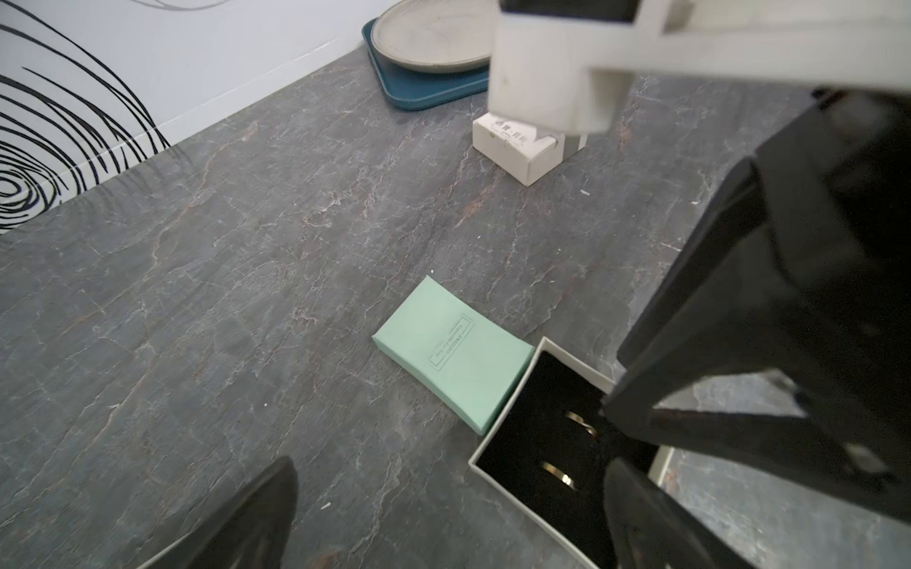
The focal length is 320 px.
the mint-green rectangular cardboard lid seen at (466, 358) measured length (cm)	8.0
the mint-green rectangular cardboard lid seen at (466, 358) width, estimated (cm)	4.8
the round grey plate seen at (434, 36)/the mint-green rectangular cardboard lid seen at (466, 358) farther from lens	round grey plate
